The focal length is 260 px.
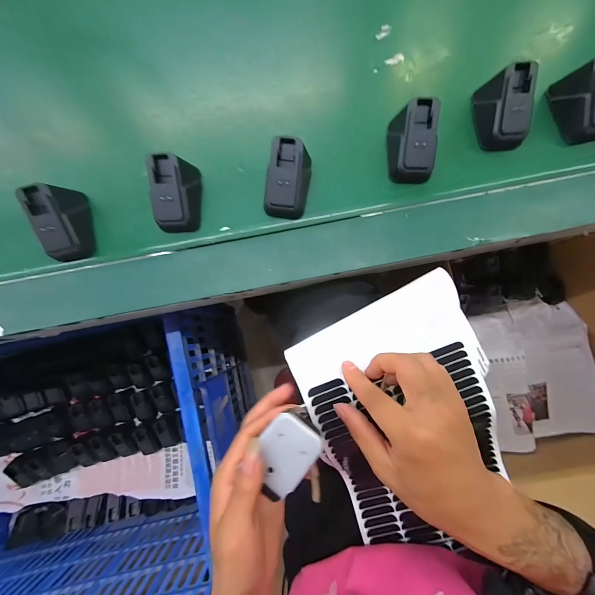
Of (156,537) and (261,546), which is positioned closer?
(261,546)

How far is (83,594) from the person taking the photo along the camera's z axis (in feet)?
1.396

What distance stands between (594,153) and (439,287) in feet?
0.787

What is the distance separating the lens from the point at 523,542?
0.623 feet

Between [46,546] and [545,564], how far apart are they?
89.1 centimetres

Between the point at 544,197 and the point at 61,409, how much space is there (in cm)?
87.6

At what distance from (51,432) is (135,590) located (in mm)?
350

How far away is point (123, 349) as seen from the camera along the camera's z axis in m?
0.587

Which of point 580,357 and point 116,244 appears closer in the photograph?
point 580,357

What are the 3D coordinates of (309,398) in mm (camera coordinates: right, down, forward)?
(12, 99, 260)

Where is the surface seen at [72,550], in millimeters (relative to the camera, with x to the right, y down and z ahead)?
(-458, 515, 540)

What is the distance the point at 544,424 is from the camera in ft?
2.200

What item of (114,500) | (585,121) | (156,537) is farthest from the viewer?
(114,500)

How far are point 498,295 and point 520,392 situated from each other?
0.787 ft

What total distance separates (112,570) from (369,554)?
48.4cm

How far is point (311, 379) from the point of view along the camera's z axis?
26.1 centimetres

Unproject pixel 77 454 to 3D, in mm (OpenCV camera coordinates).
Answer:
(-466, 333, 560)

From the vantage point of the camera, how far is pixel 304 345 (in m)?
0.259

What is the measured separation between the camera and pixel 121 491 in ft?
1.908

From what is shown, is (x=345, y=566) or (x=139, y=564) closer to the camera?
(x=345, y=566)

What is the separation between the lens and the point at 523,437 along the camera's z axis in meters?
0.635

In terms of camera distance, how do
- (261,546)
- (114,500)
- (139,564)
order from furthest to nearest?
(114,500) > (139,564) > (261,546)

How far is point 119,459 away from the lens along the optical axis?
581mm
